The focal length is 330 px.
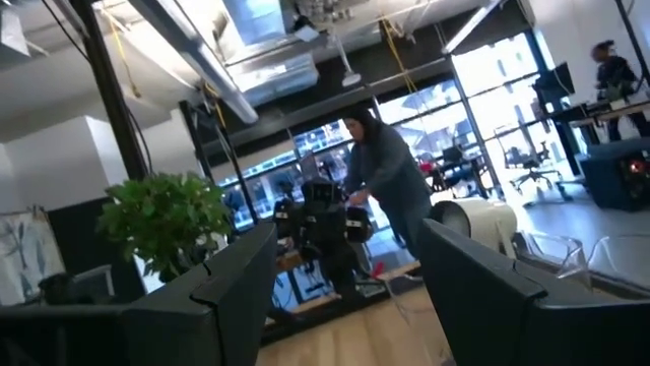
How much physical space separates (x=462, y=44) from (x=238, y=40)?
316.3 cm

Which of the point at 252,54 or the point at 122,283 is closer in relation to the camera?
the point at 122,283

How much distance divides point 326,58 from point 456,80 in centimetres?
189.8

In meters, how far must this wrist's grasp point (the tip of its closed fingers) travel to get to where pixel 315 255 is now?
0.629

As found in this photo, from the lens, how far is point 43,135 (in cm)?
329.5

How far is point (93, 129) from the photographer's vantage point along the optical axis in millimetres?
3330

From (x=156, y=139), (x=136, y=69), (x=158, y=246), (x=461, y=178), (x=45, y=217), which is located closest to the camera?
(x=158, y=246)

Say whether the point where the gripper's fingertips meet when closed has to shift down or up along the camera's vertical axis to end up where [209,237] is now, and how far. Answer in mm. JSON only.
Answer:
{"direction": "down", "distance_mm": 88}

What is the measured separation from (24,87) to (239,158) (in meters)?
2.385

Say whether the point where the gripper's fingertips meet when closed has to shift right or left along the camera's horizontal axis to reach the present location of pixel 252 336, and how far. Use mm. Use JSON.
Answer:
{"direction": "left", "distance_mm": 27}

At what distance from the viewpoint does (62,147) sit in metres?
3.285

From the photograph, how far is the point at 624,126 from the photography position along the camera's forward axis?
3.662 m

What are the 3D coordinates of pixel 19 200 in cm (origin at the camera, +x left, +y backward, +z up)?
(301.1, -324.5, -17.6)

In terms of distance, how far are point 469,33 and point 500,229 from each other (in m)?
4.992

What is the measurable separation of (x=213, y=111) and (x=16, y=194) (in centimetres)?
227.2

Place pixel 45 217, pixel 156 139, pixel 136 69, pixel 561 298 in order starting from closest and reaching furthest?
pixel 561 298
pixel 45 217
pixel 136 69
pixel 156 139

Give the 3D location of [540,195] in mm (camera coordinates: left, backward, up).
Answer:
(-3049, -4598, -177)

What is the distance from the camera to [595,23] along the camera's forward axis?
12.717 feet

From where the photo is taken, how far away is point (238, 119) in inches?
187.69

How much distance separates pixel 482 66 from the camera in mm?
4738

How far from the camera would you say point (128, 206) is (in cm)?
57.8

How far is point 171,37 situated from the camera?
2763mm

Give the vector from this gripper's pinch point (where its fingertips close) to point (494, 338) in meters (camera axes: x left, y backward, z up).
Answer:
(-0.026, 0.040, -0.014)

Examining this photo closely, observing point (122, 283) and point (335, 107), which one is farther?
point (335, 107)

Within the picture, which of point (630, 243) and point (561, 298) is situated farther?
point (630, 243)

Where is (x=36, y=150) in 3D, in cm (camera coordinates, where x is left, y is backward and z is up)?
(288.5, -328.4, 32.2)

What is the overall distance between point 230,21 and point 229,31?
0.354 feet
